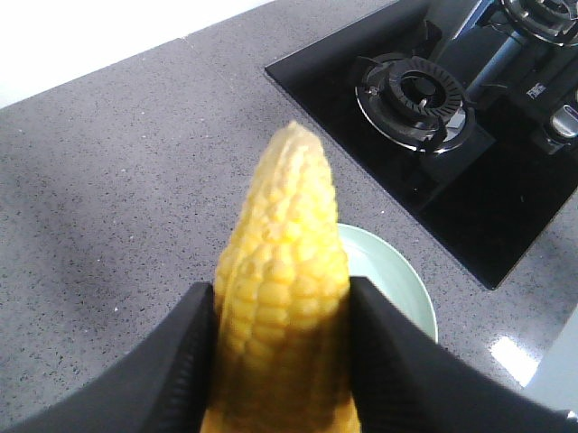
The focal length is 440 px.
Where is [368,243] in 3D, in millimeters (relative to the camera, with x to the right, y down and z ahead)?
(95, 55, 481)

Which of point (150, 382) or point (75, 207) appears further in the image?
point (75, 207)

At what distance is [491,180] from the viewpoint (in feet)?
1.938

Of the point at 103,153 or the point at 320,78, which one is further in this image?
the point at 320,78

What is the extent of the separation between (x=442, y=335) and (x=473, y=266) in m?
0.096

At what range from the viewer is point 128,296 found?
41.9 centimetres

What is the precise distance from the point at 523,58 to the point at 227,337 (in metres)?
0.813

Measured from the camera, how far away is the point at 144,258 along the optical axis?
44.1 cm

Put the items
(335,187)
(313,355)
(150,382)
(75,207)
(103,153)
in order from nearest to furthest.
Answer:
(150,382)
(313,355)
(75,207)
(103,153)
(335,187)

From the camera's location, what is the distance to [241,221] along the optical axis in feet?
0.367

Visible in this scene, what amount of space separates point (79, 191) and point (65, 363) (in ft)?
0.556

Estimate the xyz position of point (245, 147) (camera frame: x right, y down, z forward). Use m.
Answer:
(-0.042, -0.054, 0.537)

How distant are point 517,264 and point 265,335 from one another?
1.708ft

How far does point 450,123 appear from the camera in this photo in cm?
60.7

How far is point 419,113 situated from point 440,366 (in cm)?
54.3

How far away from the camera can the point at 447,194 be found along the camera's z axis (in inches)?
22.15

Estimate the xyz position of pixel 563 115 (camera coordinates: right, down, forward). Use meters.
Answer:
(0.406, -0.111, 0.648)

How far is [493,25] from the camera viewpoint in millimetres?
786

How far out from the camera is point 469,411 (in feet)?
0.218

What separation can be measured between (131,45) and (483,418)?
0.580 meters

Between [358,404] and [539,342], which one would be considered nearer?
[358,404]

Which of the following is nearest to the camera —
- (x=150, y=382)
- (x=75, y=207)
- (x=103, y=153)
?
(x=150, y=382)

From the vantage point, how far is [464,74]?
69.7 cm
